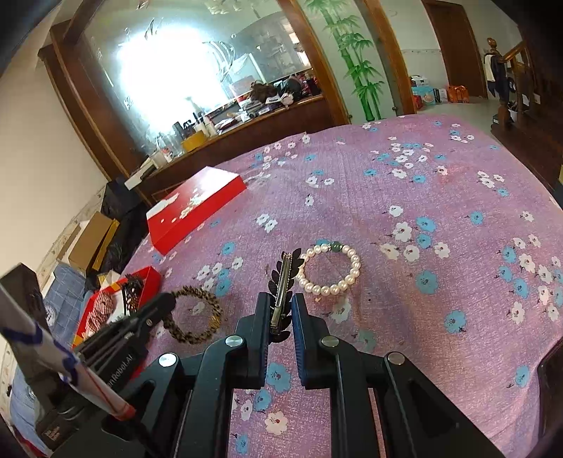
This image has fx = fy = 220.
1. Which object lies further away from the lens, the open red box at pixel <151, 278> or the black leaf-shaped hair clip at pixel <283, 278>?
(A) the black leaf-shaped hair clip
(B) the open red box
B
2. camera to the point at <232, 177> distance pls
(A) 79.6 cm
(B) 44.3 cm
B
3. For this image, determine the depth of the point at <374, 102>.
(A) 63.6 cm
(B) 232.0 cm
(C) 121.5 cm
A
